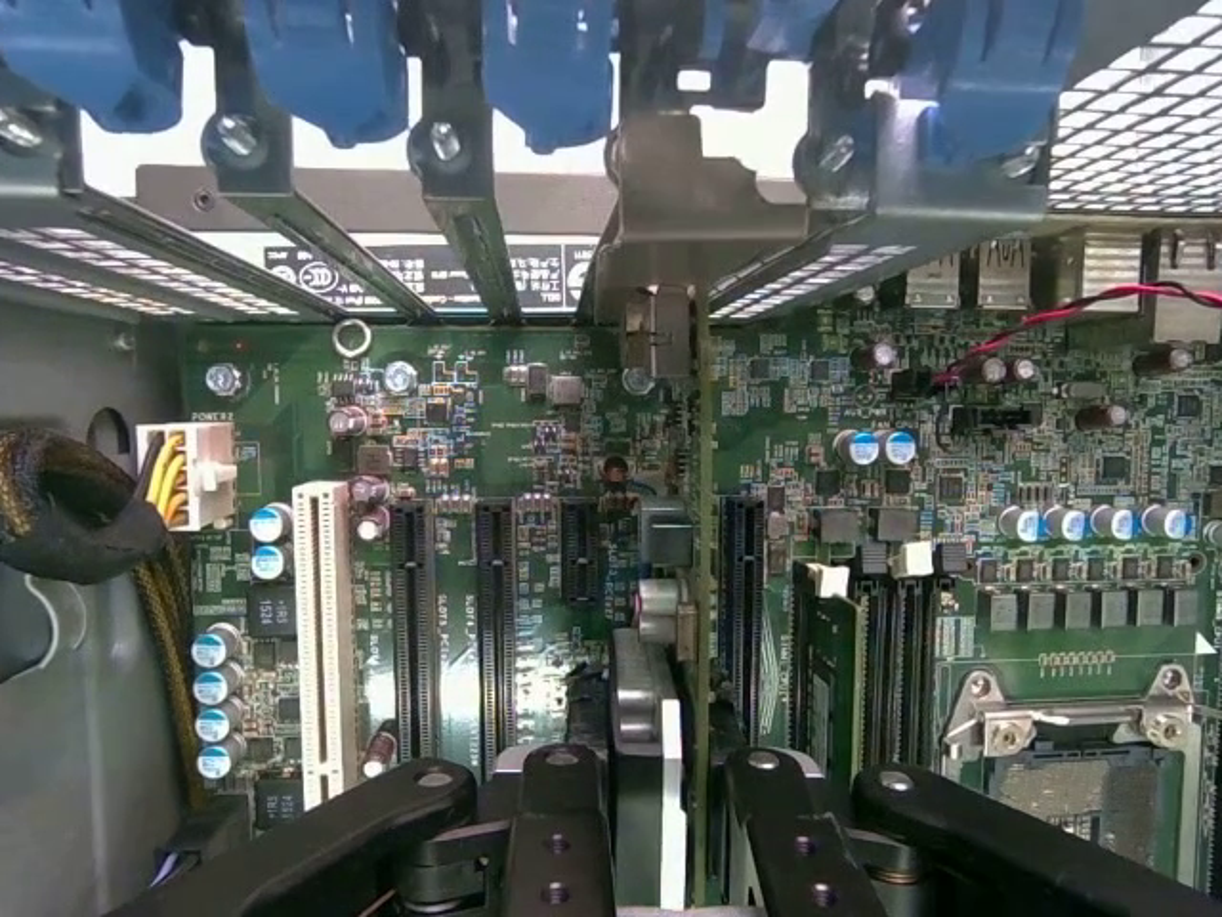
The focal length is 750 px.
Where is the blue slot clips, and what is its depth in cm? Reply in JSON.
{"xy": [554, 77], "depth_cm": 6.6}
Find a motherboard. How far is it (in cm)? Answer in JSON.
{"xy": [480, 438], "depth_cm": 18.6}
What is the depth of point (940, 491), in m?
0.20
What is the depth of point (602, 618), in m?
0.19
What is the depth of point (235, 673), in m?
0.18
